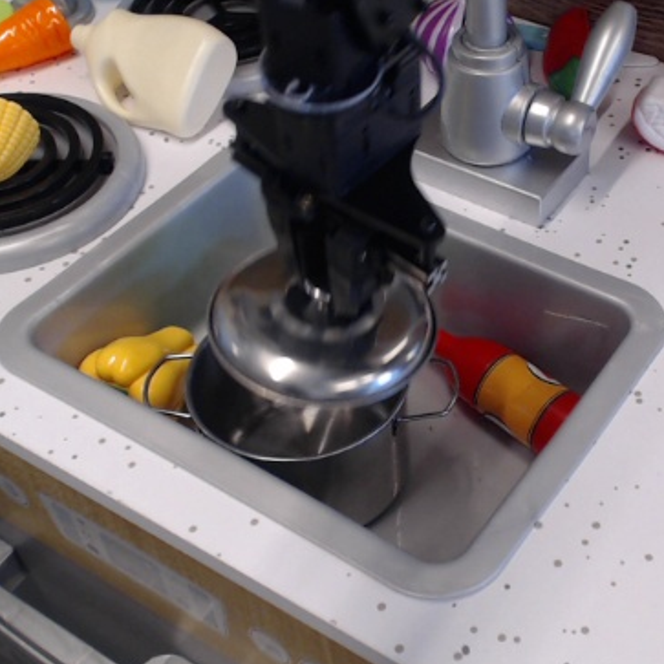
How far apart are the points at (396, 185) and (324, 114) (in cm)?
4.8
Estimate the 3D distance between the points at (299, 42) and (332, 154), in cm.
4.3
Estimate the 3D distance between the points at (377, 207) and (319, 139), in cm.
3.2
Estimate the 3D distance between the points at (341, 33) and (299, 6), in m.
0.014
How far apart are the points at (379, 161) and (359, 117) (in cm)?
2.9
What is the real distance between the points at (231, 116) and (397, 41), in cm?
8.7
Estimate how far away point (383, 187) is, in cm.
39.1
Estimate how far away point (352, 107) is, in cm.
35.3
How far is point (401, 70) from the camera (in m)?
0.374
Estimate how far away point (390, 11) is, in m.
0.341
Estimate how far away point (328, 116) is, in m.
0.352
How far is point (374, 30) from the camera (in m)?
0.335
